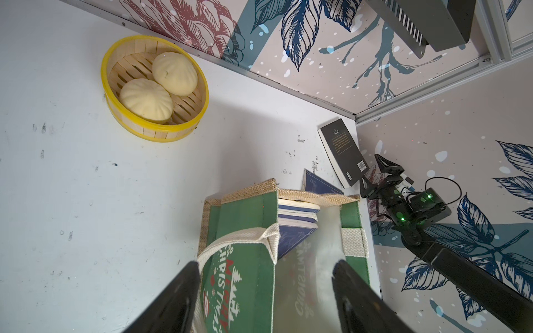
gap fingertips the white handle strap located at (254, 235): 11.0 centimetres.
the yellow steamer basket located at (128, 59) distance from fingertips: 40.7 centimetres.
